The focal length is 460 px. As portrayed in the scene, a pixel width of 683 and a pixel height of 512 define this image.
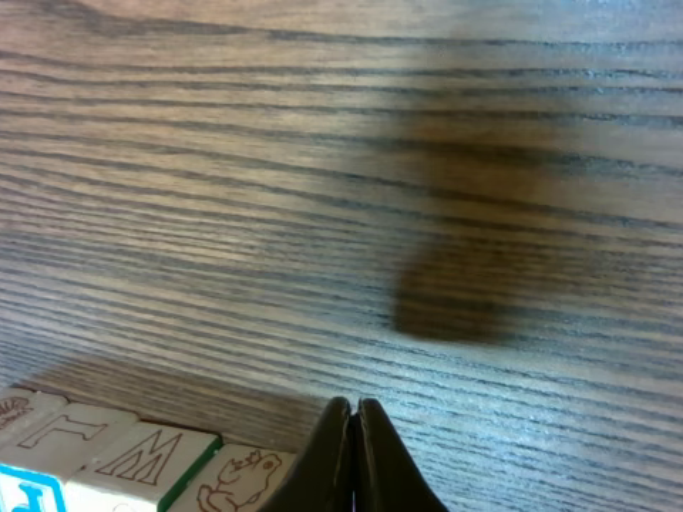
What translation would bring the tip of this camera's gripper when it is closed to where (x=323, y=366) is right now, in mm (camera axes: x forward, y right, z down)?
(29, -7, -5)

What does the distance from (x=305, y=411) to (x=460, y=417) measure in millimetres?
43

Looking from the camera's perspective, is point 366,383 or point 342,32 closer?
point 342,32

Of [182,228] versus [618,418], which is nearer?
[618,418]

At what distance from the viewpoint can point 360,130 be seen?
0.104m

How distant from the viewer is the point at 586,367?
0.335 ft

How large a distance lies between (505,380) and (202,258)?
0.277 ft

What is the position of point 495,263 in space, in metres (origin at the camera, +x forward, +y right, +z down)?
(0.103, 0.035, 0.002)

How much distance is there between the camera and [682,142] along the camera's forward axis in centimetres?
8.5

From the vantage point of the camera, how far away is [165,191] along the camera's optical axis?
4.93 inches

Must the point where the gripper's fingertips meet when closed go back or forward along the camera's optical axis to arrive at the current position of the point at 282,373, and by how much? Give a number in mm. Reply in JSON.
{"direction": "forward", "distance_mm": 34}

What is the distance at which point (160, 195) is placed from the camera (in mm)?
126

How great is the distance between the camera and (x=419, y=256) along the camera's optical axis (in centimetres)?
10.8

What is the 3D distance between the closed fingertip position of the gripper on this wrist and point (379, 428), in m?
0.019

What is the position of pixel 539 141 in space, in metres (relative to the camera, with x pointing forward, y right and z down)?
(0.093, 0.041, -0.023)

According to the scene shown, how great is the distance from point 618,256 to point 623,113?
0.029m

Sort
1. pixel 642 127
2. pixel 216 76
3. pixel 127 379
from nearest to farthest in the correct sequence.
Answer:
1. pixel 642 127
2. pixel 216 76
3. pixel 127 379

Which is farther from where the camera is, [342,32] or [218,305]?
[218,305]

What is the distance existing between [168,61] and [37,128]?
5.0cm

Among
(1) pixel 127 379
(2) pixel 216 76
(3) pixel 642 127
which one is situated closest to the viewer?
(3) pixel 642 127

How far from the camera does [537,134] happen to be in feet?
0.305

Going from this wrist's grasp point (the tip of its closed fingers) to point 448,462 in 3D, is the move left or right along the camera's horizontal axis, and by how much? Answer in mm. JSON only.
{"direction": "right", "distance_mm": 26}

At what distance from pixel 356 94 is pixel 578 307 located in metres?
0.068

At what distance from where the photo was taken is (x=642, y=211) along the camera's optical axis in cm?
9.1

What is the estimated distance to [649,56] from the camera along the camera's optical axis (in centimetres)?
8.4

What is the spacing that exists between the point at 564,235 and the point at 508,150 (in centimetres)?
2.2

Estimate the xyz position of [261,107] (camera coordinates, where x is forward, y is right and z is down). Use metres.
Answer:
(0.110, -0.019, -0.036)
